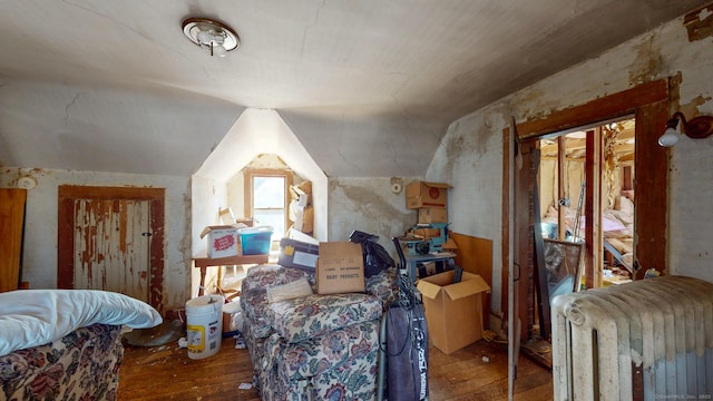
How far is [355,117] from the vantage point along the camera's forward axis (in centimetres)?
262

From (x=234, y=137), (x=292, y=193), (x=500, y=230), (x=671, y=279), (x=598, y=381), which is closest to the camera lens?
(x=598, y=381)

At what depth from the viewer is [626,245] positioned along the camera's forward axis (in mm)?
4336

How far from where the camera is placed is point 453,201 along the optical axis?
3.01 m

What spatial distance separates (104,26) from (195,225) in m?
2.12

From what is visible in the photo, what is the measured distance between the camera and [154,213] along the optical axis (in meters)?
2.72

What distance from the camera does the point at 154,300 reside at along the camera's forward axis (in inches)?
107

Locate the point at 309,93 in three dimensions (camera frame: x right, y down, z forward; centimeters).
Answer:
(-38, -85, 210)

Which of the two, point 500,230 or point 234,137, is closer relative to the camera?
point 500,230

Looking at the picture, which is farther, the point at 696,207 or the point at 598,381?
the point at 696,207

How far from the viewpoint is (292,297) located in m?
1.74

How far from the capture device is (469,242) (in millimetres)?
2773

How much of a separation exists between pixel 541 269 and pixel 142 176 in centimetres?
403

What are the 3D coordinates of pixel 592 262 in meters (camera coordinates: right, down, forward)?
(2.52, 0.66, 2.83)

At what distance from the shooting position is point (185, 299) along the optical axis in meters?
2.80

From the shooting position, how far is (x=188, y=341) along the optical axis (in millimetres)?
2188

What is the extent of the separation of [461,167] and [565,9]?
68.9 inches

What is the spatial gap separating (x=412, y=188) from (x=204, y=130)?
2.25m

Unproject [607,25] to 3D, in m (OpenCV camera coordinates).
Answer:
(1.28, -0.90, 1.35)

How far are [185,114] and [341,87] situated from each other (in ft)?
4.75

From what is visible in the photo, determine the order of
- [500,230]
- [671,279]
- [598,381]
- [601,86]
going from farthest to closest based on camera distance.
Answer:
[500,230], [601,86], [671,279], [598,381]

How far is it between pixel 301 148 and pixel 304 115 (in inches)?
21.6

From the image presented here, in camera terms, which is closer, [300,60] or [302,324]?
[302,324]
